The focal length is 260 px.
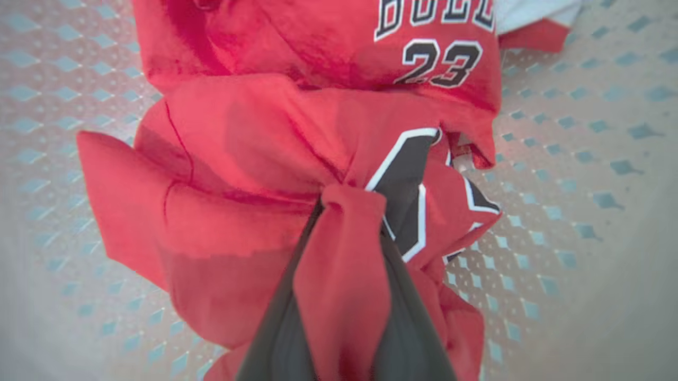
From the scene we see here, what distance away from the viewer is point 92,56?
0.19m

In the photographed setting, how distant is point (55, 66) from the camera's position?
0.20 metres

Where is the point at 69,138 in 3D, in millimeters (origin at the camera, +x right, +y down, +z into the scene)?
(-241, -39, 219)

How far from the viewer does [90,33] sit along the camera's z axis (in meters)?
0.19

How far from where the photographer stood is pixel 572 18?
12.5 centimetres

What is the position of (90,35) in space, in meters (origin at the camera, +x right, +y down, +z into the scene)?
(-0.196, -0.115, 0.191)

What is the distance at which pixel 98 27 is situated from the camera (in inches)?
7.44

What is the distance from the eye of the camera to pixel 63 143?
22.3cm

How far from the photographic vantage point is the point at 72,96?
0.21 metres

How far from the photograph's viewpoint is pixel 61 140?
0.727 feet

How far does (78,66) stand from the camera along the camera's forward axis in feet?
0.64
